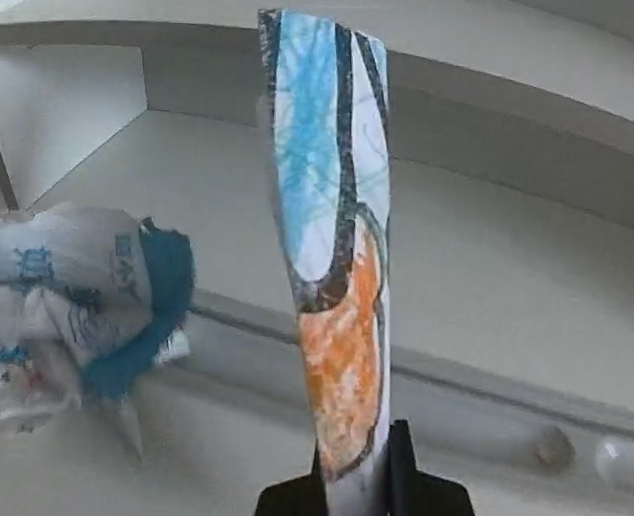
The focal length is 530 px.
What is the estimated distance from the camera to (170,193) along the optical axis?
0.309 m

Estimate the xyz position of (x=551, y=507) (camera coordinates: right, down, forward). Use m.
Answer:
(0.090, 0.096, 0.171)

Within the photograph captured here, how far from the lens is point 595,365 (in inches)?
8.84

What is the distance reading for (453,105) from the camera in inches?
12.34

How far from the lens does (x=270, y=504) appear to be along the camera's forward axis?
87mm

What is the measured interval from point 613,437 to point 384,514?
160 millimetres

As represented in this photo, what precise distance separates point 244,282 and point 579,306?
6.95 inches

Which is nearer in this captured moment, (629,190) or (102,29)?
(102,29)

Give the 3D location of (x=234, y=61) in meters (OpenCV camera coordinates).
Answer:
(-0.059, -0.138, 0.346)

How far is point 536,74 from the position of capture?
0.546ft

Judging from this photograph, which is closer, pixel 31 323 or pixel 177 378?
pixel 31 323

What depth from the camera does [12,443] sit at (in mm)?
183

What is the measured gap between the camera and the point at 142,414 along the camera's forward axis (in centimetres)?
19.9

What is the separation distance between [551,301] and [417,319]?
7.8 centimetres

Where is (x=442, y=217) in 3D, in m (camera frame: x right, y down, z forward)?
(0.074, -0.025, 0.304)

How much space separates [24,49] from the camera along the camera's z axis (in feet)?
0.807

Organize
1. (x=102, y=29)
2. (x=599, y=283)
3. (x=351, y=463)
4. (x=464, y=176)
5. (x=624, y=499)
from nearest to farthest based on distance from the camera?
1. (x=351, y=463)
2. (x=624, y=499)
3. (x=102, y=29)
4. (x=599, y=283)
5. (x=464, y=176)

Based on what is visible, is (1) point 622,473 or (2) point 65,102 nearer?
(1) point 622,473

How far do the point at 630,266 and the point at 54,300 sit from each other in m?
0.307

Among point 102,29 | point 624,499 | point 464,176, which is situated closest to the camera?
point 624,499

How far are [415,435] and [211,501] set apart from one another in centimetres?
8.4

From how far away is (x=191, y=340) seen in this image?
0.228 m
